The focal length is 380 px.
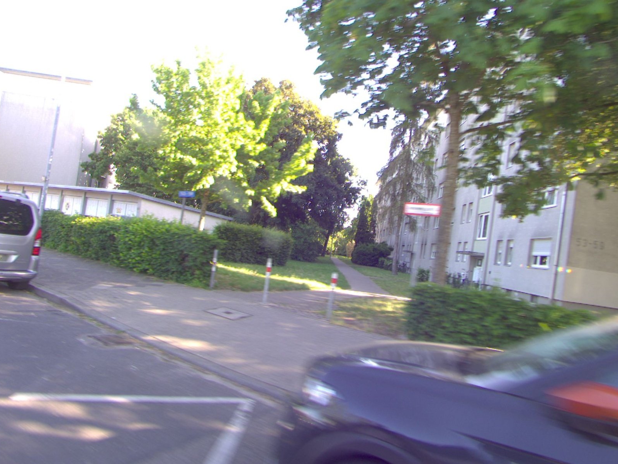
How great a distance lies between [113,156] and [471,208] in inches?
1537

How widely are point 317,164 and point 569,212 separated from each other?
88.5 ft

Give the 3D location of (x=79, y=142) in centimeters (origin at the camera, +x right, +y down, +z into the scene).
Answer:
(-2726, -1019, 4625)

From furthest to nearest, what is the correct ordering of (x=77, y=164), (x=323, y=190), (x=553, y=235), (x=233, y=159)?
(x=77, y=164)
(x=323, y=190)
(x=553, y=235)
(x=233, y=159)

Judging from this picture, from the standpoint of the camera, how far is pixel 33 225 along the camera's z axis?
23.5 ft

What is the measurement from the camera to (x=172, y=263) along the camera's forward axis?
981 centimetres

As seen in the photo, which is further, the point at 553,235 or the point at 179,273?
the point at 553,235

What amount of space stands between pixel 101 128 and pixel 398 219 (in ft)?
133

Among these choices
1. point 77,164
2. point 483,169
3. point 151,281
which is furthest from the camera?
point 77,164

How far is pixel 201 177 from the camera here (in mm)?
14938

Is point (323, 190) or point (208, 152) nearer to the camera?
point (208, 152)

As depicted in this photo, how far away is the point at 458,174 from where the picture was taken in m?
7.64

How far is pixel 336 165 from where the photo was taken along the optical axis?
3575 cm

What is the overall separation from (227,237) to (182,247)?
26.9 ft

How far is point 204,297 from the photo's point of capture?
845cm

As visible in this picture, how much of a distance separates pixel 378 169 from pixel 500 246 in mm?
11209

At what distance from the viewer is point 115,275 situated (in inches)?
394

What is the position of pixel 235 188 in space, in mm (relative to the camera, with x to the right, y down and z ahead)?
(-2854, -1626, 14910)

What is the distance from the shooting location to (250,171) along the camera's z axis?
15054mm

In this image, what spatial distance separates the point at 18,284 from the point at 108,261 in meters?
4.49

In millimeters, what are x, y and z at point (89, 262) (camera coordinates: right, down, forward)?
(-6602, 900, 11619)

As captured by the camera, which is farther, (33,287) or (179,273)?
(179,273)

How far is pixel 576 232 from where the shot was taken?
49.4 feet
